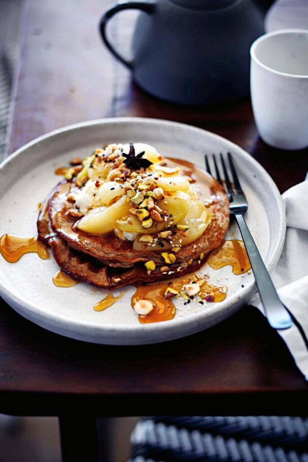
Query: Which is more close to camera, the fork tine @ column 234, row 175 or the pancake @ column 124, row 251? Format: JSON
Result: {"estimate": "pancake"}
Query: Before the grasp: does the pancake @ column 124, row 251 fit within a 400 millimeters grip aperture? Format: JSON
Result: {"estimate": true}
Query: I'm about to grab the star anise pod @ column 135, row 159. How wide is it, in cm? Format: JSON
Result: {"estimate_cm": 2.7}
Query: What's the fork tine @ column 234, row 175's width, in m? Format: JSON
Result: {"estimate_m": 0.004}
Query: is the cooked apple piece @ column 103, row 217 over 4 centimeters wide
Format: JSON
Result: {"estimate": false}
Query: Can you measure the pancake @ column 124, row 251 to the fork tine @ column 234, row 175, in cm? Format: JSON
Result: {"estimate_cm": 15.6}
